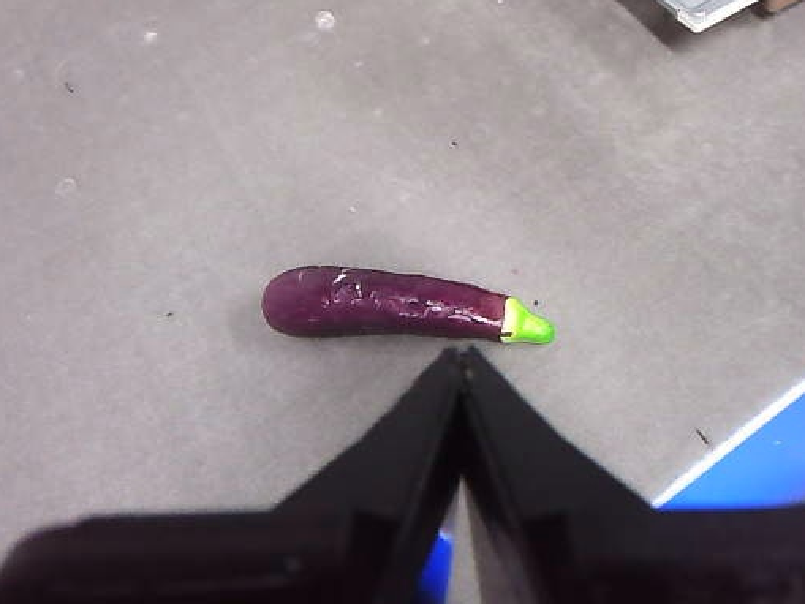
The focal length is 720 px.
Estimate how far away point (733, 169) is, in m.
0.456
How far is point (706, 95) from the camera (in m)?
0.489
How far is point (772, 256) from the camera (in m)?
0.423
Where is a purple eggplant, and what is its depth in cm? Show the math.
Location: (400, 307)
Endpoints: (261, 300), (527, 307)
Size in the image = sqrt((527 - 261)^2 + (307 - 300)^2) = 266 px
Real size: about 15.3 cm
Distance = focal length * real size / size in the image = 720 * 15.3 / 266 = 41.4 cm
